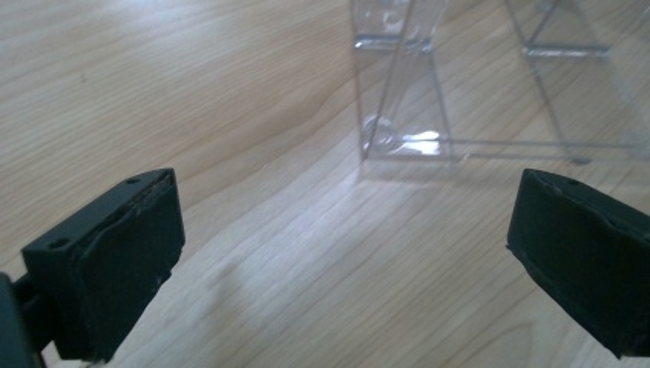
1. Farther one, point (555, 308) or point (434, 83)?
Point (434, 83) is the farther one.
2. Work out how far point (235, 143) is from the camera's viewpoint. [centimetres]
About 15.0 centimetres.
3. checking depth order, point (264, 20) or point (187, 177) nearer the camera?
point (187, 177)
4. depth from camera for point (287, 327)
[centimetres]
11.7 centimetres or so.
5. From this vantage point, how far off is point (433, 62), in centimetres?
Point (433, 62) sits about 18.2 centimetres away.
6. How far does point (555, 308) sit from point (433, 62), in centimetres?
I get 13.1 centimetres.
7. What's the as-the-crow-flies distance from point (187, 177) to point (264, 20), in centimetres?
Just about 10.6 centimetres.
